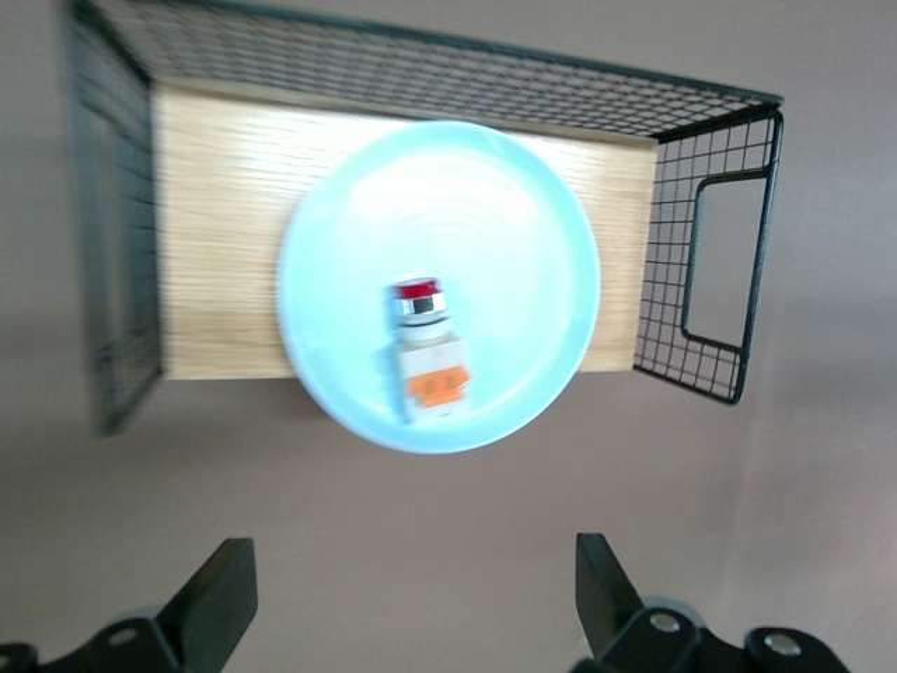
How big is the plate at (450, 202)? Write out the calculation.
Actual span: about 18.3 cm
Opposite edges: (310, 393), (567, 187)
Apparent span = sqrt((567 - 310)^2 + (393 - 187)^2) = 329 px
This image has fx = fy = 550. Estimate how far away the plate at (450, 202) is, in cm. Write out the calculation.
Depth = focal length * actual span / apparent span = 550 * 18.3 / 329 = 30.6 cm
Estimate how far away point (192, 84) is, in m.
0.27
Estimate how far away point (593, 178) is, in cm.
33.3
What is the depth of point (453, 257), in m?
0.31
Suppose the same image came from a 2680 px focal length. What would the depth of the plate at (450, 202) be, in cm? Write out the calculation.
Depth = focal length * actual span / apparent span = 2680 * 18.3 / 329 = 149.1 cm
